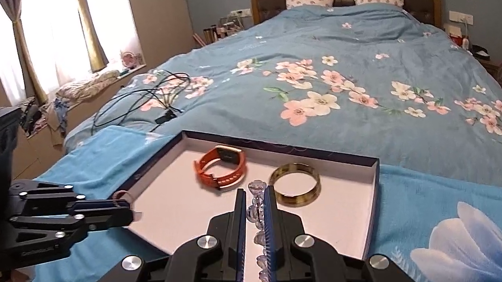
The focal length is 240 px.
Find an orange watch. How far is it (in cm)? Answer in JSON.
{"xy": [226, 154], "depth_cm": 33.2}
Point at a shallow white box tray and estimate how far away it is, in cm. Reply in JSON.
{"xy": [177, 209], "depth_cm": 28.1}
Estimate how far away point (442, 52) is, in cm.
87.0
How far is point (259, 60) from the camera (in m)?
0.89
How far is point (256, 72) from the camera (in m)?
0.74
